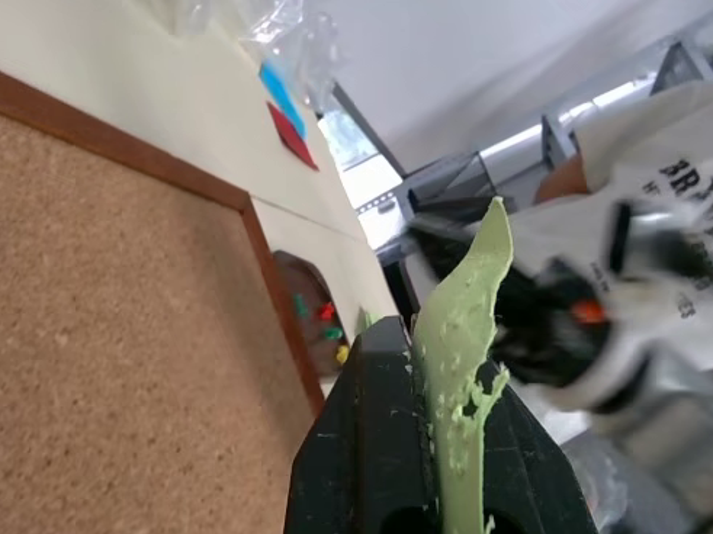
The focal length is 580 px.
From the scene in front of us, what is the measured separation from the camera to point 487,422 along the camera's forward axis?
2.66 inches

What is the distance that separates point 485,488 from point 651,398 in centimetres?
29.5

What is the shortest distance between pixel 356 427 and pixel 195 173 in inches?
9.84

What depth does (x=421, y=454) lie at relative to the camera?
0.064m

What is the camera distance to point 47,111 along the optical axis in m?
0.205

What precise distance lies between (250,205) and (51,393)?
205 mm

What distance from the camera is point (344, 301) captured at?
474 mm

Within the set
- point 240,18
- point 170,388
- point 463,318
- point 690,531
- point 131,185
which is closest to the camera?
point 463,318

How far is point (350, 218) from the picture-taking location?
2.068ft

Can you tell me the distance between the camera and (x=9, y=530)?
0.425 feet

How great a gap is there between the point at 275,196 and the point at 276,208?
0.011 m

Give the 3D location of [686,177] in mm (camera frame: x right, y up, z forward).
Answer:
(450, 122, 785)

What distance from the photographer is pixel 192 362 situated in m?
0.224

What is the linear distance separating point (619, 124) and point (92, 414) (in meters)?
0.890

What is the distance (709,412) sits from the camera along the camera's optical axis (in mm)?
312

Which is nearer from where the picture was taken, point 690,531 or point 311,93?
point 690,531

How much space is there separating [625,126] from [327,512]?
930 mm

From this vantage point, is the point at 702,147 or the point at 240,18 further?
the point at 702,147

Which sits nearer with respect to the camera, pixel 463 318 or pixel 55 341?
pixel 463 318

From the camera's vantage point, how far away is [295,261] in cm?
39.1

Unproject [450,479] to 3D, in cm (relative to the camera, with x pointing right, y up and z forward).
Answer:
(1.0, -2.3, 6.2)

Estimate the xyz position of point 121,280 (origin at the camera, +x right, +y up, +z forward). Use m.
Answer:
(-0.084, -0.005, 0.205)

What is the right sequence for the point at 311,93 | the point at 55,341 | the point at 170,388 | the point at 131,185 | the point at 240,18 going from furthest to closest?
1. the point at 311,93
2. the point at 240,18
3. the point at 131,185
4. the point at 170,388
5. the point at 55,341
